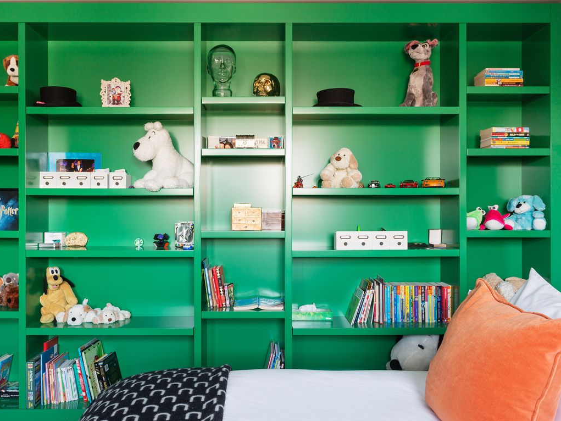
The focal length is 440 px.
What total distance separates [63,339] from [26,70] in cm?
157

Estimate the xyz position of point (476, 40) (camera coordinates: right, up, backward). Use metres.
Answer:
(1.15, 1.00, -2.69)

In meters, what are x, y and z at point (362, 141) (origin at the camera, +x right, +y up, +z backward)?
(0.49, 0.41, -2.70)

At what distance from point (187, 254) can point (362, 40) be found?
1.63 metres

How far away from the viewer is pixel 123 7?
2.32 meters

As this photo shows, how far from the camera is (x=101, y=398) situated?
4.56 feet

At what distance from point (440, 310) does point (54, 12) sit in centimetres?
263

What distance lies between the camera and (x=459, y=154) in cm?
241

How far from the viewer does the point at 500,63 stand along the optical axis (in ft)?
8.92

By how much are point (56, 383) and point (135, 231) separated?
3.04ft

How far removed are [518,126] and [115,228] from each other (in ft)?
8.12

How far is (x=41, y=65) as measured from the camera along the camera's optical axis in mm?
2502

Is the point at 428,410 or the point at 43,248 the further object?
the point at 43,248

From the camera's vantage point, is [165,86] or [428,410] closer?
[428,410]

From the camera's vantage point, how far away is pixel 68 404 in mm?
2317

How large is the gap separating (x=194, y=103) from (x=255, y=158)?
1.62 ft

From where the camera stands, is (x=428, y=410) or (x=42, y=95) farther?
(x=42, y=95)

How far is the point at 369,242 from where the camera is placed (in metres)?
2.47

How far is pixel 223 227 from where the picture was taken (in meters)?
2.67

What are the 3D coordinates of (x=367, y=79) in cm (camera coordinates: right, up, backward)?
(52, 79, -271)

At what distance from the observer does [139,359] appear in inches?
105
